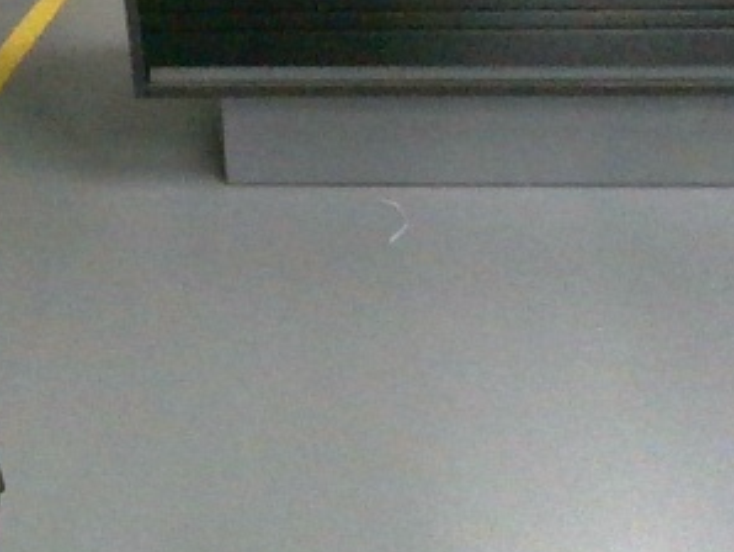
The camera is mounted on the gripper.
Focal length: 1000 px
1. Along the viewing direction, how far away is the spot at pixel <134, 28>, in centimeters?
113.0 centimeters.
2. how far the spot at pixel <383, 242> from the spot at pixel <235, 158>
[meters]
0.237 meters.
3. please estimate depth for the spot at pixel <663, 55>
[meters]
1.152 meters.
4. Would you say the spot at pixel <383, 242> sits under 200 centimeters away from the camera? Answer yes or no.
Yes.
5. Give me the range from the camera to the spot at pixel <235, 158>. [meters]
1.283 meters.
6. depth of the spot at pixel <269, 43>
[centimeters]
113.5 centimeters.
